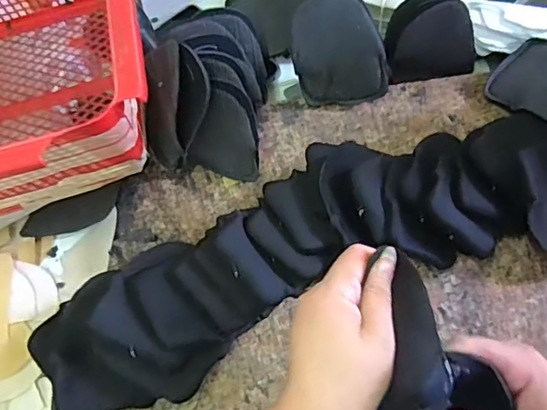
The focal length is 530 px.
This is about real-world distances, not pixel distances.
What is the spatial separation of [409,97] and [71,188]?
0.33m

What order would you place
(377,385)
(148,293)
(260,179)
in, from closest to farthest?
(377,385)
(148,293)
(260,179)

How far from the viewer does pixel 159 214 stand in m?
0.51

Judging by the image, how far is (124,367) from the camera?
39.3 cm

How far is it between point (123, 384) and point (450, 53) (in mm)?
425

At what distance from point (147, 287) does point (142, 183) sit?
14.6cm

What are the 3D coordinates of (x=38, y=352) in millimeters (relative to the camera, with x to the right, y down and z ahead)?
(-179, 113, 440)

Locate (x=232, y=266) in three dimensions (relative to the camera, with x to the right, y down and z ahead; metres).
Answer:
(-0.028, 0.044, 0.400)

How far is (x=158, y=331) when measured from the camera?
15.63 inches

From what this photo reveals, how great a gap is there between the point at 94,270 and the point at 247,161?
17.6 cm

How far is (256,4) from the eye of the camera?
56.7 centimetres

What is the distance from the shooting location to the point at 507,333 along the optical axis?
415 mm

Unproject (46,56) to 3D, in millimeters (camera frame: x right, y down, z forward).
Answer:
(-218, -147, 529)

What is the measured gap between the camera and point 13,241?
52.8 cm

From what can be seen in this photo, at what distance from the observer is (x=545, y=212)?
1.370 feet

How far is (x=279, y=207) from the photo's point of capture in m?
0.43

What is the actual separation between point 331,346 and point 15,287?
338 mm

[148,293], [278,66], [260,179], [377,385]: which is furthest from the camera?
[278,66]

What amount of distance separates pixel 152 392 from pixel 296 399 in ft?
0.46

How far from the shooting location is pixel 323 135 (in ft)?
1.71

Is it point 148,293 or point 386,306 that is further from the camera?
point 148,293

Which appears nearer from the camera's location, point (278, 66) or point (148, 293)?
point (148, 293)
